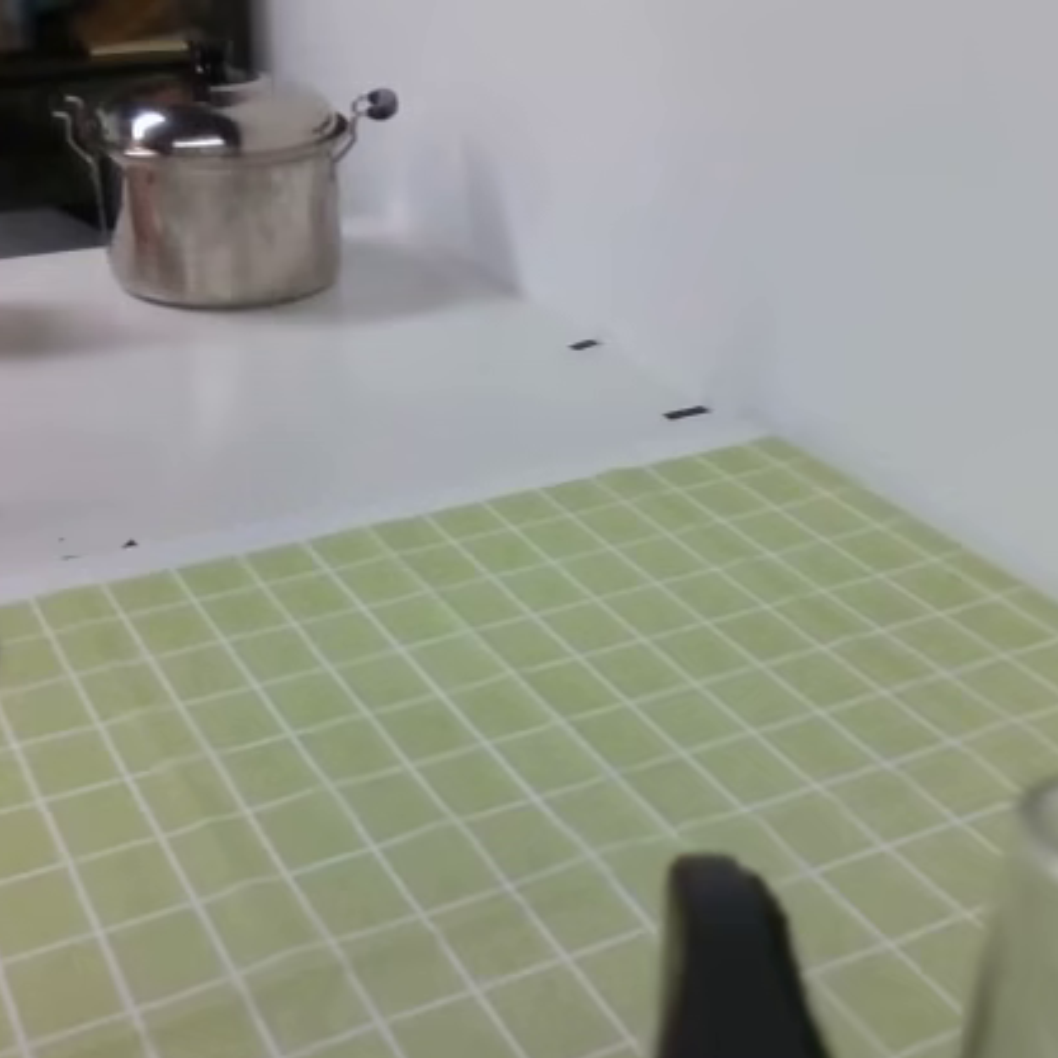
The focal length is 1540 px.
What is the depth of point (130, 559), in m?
0.880
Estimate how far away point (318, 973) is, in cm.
58.5
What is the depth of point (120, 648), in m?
0.790
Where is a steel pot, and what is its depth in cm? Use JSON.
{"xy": [224, 158], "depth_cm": 121.2}
